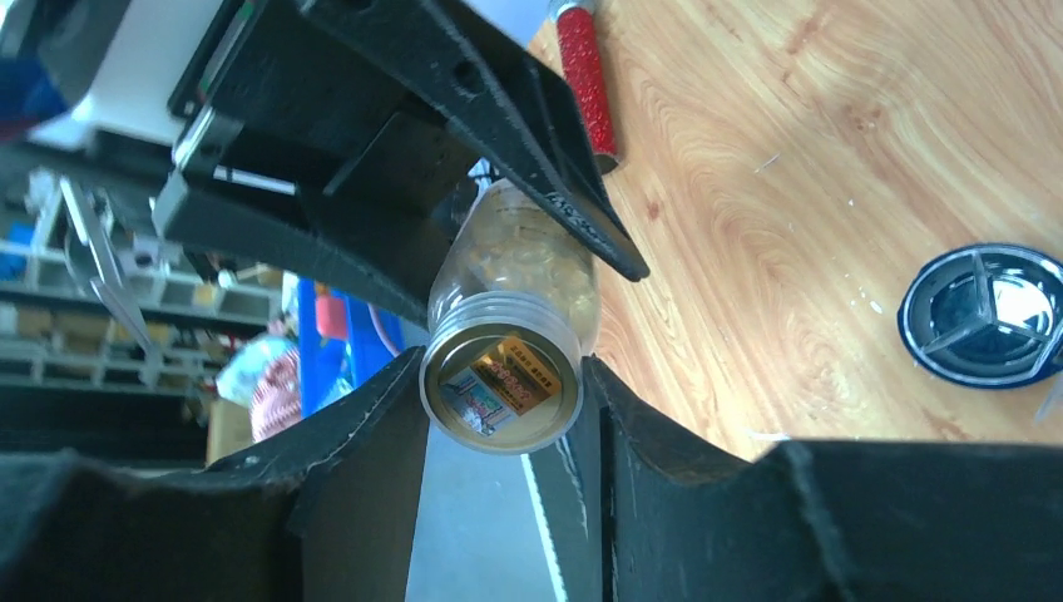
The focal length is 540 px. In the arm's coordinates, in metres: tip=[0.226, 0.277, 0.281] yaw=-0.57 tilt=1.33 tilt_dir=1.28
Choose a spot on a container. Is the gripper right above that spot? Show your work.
Container: at (514, 301)
Spot straight below the gripper: (863, 422)
Offset right in the image ≈ 0.021 m (as if seen from straight overhead; perspective puts the point's pixel left of the landing spot)
Offset up in the image ≈ 0.010 m
Image right, in the arm's axes = (cos(yaw), sin(yaw)) = (cos(-0.57), sin(-0.57)) = (0.842, -0.540)
Image up, in the arm's axes = (-sin(yaw), cos(yaw)) = (0.540, 0.842)
Move = offset right × image right + offset up × image up = 0.021 × (0.842, -0.540) + 0.010 × (0.540, 0.842) = (0.023, -0.003) m
Target = tip + move = (0.226, 0.277) + (0.023, -0.003) = (0.249, 0.274) m
Distance to move = √(0.023² + (-0.003)²) = 0.023 m
Lined up (within 0.02 m)? 0.023 ≥ 0.02, so no
